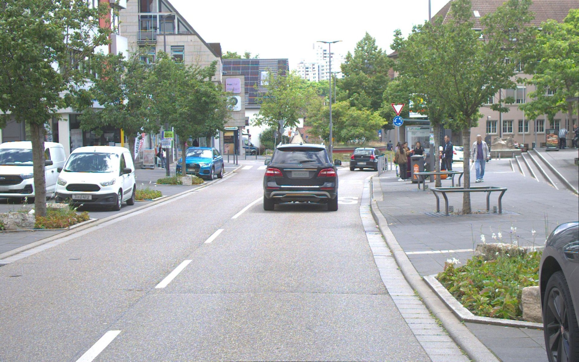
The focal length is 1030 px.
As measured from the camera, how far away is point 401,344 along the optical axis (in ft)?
28.1

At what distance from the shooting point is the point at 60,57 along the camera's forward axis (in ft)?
76.5

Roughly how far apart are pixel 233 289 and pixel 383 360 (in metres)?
4.15

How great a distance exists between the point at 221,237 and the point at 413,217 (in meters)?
4.88

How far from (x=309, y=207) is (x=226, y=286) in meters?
15.6

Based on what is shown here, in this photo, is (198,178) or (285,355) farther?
(198,178)

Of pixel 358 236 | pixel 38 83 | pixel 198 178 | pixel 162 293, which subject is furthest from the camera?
pixel 198 178

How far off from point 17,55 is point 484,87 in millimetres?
9804

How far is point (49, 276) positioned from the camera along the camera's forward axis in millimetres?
13480

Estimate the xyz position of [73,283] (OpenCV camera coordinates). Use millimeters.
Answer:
(-2637, 1295, 12736)

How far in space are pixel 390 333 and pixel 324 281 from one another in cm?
354

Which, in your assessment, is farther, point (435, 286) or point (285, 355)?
point (435, 286)

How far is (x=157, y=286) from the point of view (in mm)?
12173

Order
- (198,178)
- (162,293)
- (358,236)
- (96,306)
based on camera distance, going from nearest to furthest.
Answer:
(96,306) < (162,293) < (358,236) < (198,178)

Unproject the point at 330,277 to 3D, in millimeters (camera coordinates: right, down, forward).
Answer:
(544, 1253, 12989)

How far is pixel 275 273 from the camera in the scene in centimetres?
1339

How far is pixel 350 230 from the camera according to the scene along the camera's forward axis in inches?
808

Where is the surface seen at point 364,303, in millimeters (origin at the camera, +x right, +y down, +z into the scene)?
(814, 1322, 10931)

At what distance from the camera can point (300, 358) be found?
26.1 ft

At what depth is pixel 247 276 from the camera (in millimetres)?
13225

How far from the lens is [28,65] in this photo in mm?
20367

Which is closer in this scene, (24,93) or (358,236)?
(358,236)

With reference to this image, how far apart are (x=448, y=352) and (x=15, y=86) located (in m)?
14.6
